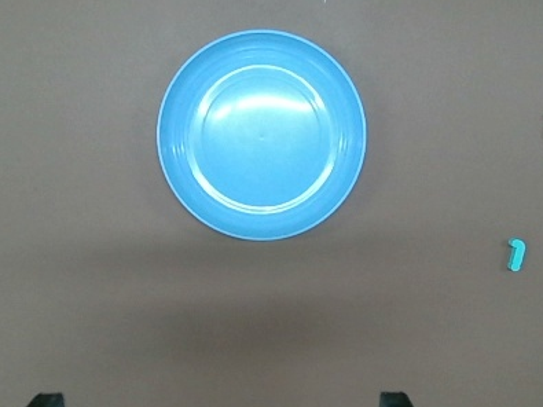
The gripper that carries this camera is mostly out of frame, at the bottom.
my fingertips and the blue plate seen at (260, 117): how far apart?
(A) 384 mm (B) 174 mm (C) 843 mm
Answer: A
